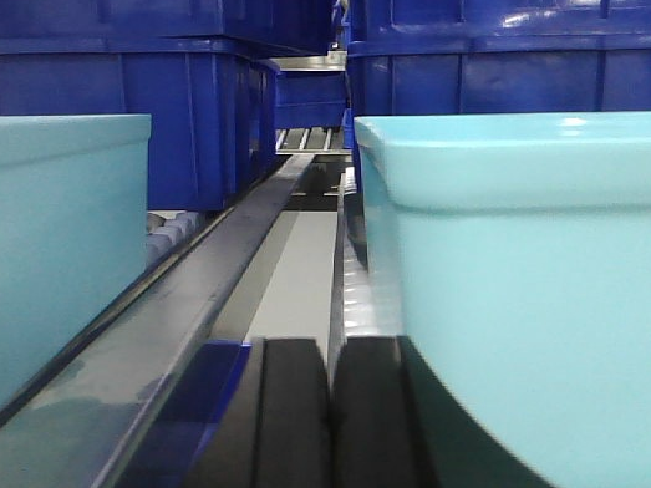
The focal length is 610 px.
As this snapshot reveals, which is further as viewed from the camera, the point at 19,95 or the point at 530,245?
the point at 19,95

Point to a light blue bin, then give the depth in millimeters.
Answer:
[552, 308], 196 millimeters

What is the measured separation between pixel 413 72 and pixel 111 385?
442 mm

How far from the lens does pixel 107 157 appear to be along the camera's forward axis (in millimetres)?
368

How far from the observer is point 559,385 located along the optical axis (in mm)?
208

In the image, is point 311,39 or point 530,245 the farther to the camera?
point 311,39

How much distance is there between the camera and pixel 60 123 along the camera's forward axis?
1.014 feet

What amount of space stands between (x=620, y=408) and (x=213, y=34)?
47.8 cm

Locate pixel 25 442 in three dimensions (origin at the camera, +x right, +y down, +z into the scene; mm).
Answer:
(-112, 74, 237)

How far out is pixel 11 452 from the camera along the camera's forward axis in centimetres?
23.2

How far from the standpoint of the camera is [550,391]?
0.209 metres

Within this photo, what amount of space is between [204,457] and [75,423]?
0.616ft

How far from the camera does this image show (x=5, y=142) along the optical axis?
258mm

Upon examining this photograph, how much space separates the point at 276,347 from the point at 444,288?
9.8 cm

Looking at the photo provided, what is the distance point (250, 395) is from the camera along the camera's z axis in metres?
0.097

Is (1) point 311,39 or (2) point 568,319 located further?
(1) point 311,39

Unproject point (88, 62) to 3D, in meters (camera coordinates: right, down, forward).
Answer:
(-0.223, -0.171, 0.577)

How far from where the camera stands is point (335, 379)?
10.0 cm
